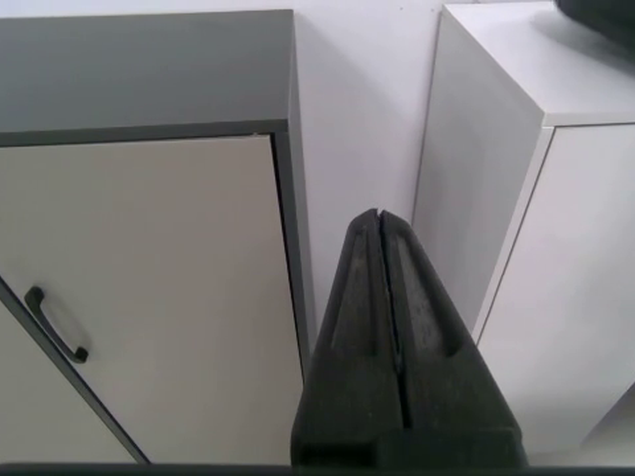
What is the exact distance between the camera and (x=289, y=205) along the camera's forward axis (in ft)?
1.152

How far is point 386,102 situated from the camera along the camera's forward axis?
0.586m

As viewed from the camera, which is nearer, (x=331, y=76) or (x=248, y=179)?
(x=248, y=179)

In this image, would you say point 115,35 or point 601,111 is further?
point 115,35

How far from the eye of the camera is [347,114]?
1.961ft

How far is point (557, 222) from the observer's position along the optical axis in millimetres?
366

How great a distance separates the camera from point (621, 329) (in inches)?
18.75

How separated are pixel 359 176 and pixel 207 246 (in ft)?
1.142

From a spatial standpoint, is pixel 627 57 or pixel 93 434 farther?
pixel 93 434

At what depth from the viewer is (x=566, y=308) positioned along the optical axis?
1.465 ft

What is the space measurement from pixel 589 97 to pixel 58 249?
44.7cm

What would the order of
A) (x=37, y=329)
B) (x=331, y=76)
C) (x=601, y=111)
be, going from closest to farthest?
(x=601, y=111) < (x=37, y=329) < (x=331, y=76)

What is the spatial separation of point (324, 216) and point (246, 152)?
1.332 feet

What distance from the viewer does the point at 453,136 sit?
490 millimetres

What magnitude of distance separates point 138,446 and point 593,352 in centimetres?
62.9

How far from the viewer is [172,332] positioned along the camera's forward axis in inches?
17.72

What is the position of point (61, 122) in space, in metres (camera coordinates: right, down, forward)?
(-0.189, -0.085, 0.327)

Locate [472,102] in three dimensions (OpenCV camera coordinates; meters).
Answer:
(0.157, -0.137, 0.425)

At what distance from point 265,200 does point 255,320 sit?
15.3cm

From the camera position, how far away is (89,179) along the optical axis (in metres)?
0.326

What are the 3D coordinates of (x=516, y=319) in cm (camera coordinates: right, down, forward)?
(21.9, 9.0, 45.7)

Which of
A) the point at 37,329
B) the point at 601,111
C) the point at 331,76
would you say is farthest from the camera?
the point at 331,76

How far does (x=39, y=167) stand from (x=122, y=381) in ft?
0.948
